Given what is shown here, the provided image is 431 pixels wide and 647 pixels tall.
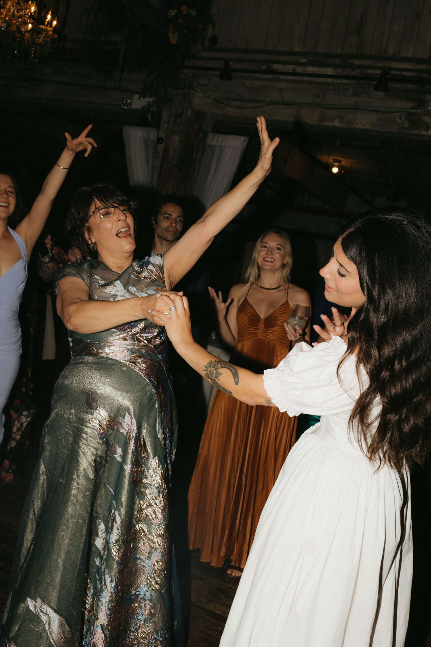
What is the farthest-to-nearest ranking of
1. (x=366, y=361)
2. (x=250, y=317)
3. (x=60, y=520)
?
(x=250, y=317) → (x=60, y=520) → (x=366, y=361)

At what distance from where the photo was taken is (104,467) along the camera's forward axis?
1672 mm

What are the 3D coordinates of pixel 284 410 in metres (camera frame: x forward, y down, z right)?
(1.31, 0.24, 0.19)

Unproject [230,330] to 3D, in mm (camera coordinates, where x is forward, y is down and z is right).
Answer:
(3258, 51, 103)

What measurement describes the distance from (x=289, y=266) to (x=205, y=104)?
2.80m

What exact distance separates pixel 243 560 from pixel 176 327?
1934 millimetres

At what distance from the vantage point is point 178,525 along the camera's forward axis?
3102 mm

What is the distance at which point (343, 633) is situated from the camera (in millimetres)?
1296

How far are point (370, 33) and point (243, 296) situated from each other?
311 centimetres

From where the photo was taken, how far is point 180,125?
5.22 metres

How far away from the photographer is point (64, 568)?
163 cm

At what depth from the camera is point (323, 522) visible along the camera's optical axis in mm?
1312

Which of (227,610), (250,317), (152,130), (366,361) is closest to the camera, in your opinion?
(366,361)

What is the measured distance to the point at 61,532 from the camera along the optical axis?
5.38 ft

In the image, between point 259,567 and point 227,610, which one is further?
point 227,610

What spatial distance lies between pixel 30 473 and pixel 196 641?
1.91m

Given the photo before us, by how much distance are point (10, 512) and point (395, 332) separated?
269cm

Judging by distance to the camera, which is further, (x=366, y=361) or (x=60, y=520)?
(x=60, y=520)

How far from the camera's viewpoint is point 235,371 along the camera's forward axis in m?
1.40

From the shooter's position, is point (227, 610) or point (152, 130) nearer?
point (227, 610)

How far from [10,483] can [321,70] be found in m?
4.50

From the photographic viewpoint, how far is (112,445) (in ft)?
5.47

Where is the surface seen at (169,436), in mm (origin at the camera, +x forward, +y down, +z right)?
(1808, 426, -173)
